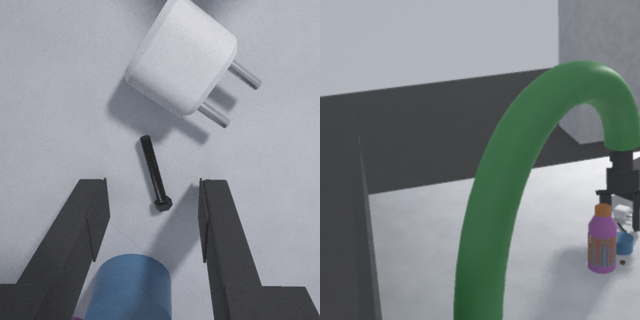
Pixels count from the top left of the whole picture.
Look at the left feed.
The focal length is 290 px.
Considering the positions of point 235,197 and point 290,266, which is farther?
point 290,266

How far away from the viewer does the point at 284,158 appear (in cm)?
13.9

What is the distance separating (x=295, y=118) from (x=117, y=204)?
9.6 centimetres

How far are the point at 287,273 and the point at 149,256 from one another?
0.084 metres

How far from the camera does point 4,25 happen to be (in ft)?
0.378

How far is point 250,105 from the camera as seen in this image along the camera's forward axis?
12.7 centimetres

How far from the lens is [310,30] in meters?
0.114

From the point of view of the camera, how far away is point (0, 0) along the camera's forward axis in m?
0.112

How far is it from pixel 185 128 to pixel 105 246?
0.082 meters

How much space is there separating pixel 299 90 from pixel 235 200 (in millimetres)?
61

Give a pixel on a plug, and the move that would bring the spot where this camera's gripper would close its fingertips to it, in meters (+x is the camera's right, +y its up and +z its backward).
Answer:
[186,60], offset (0.012, 0.052, 0.046)

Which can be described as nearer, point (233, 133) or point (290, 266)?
point (233, 133)

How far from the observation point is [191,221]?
0.156 meters

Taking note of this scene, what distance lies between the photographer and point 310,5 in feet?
0.360

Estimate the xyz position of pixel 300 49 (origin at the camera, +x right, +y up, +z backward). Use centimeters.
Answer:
(5.7, 4.5, -11.7)

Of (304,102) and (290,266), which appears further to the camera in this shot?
(290,266)

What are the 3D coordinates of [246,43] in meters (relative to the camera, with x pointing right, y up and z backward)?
(0.035, 0.047, -0.116)

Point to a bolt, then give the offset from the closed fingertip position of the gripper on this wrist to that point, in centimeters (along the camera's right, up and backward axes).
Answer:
[155, 175], offset (0.1, 1.1, 0.6)

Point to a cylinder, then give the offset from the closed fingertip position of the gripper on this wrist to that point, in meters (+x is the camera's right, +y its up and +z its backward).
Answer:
[130,290], offset (-0.011, -0.046, -0.001)

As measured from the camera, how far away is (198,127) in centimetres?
13.2
